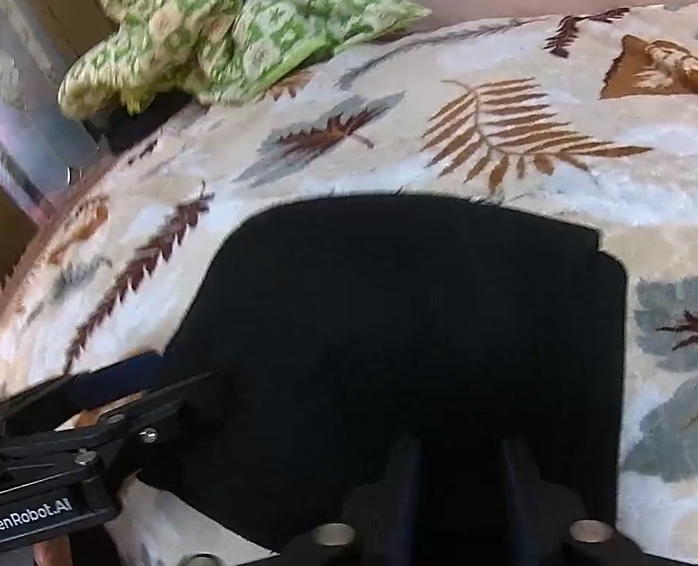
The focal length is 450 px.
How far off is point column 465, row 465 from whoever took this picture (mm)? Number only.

131

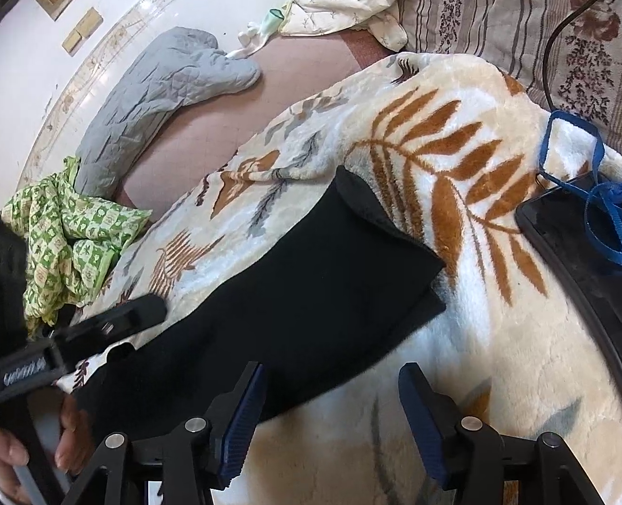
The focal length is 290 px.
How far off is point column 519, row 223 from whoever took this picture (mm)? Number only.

124

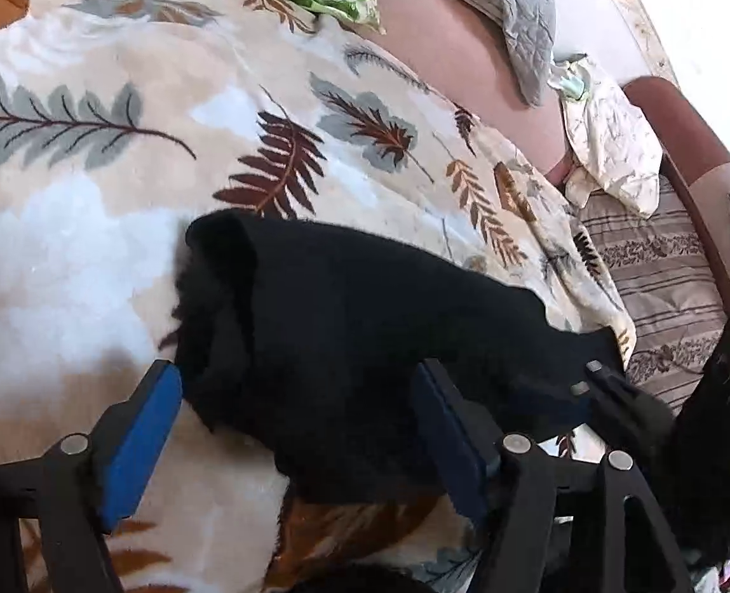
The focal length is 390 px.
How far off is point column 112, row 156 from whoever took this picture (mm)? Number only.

146

